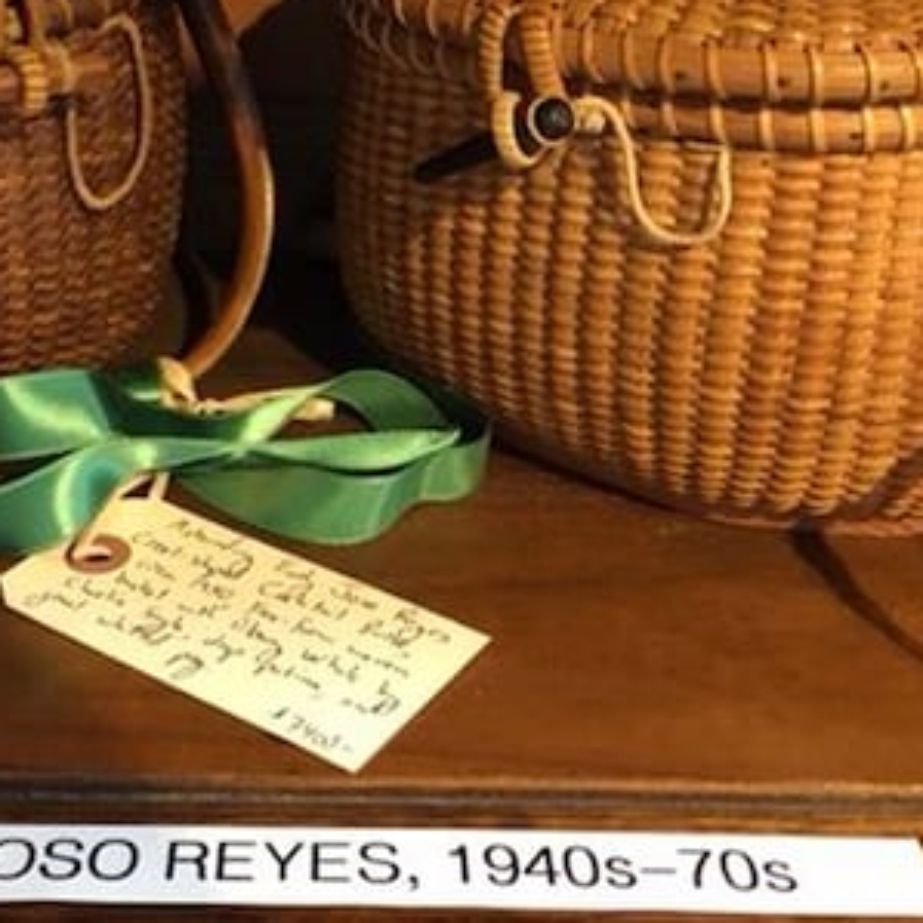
The camera depth at the green ribbon bow at pixel (199, 455) is 0.77 metres.
The estimated depth of the basket lid knob loop at pixel (137, 128) from the camera is 0.77 metres.
Relative to the camera, the handwritten paper tag at pixel (248, 631) sits at a depth of 0.72 metres.
The camera sees pixel (742, 47) at a depth of 0.68 metres.
